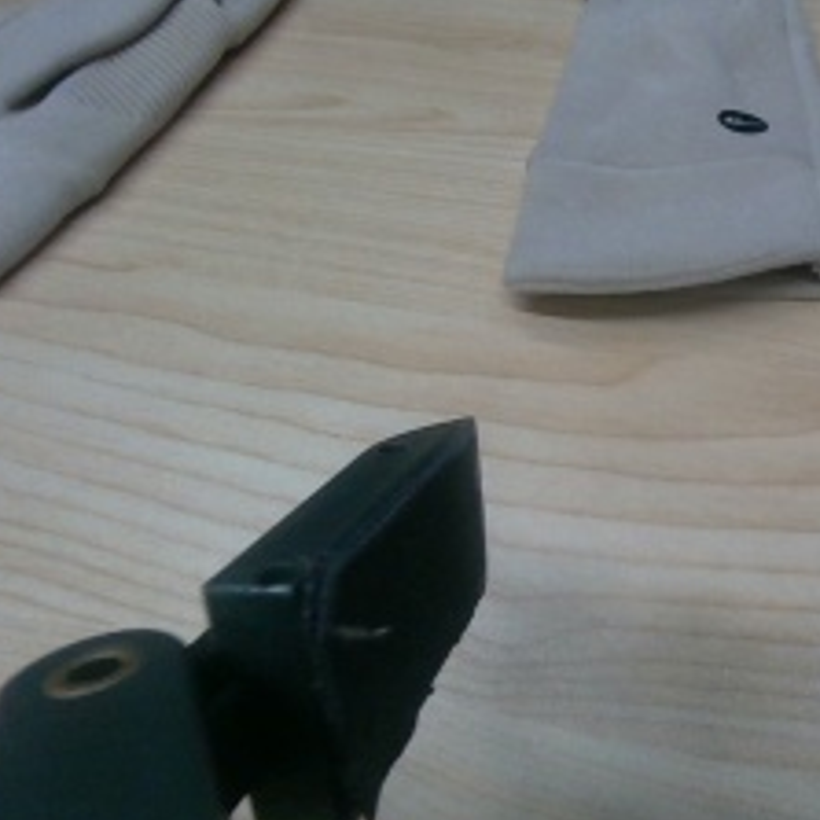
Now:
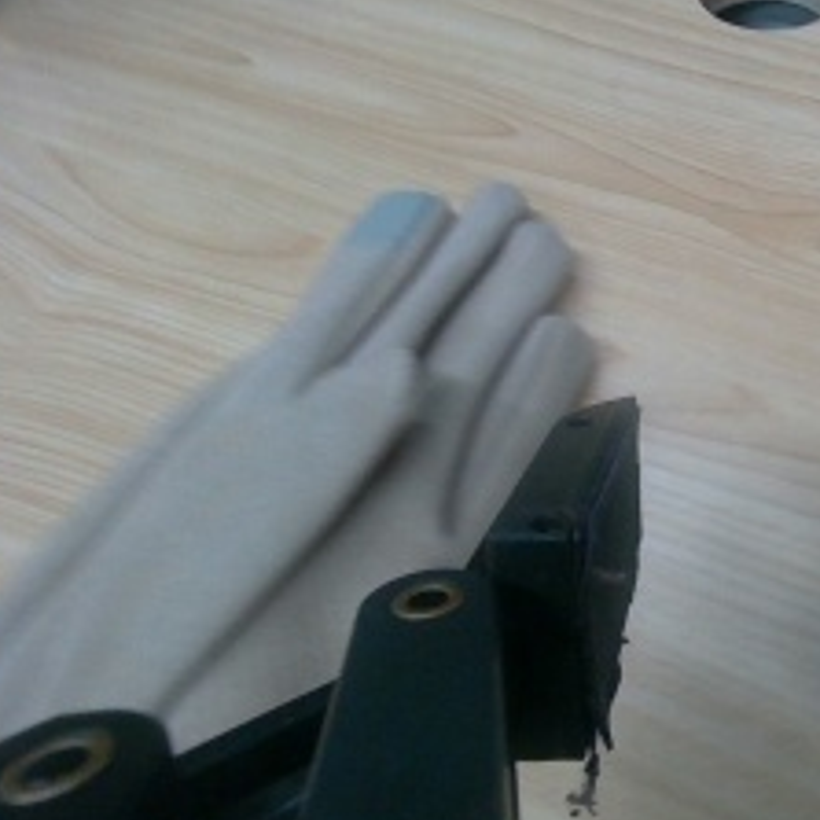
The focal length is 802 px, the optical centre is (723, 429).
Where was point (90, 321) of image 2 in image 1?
out of view
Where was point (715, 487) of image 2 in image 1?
[410, 151]
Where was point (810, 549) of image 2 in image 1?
[478, 169]
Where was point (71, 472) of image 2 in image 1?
out of view
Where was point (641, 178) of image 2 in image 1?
[365, 27]
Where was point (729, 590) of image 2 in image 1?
[417, 191]
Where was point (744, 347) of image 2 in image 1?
[438, 93]
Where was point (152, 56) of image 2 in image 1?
out of view
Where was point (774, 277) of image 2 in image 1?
[463, 63]
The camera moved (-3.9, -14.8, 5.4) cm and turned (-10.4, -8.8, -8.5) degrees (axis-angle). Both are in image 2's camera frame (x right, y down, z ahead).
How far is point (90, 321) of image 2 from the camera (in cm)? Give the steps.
Same point in image 1: out of view, so can't triangulate
Depth by eye ≈ 19.9 cm
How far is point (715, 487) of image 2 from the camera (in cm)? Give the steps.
Same point in image 1: (410, 151)
Lens distortion: small
Without the rotation = (410, 151) rotated by (10.4, 8.8, 8.5) degrees = (581, -45)
Parallax in y = -45 − 487 = -532 px
Pixels from centre = -45 − 429 = -474 px
Depth = (focal length × move down − pixels from centre × move ahead) / parallax = (802 × (-14.8) − (-474) × 5.4) / (-532) = (-11869.6 − (-2559.6)) / (-532) = -9310 / (-532) = 17.5 cm
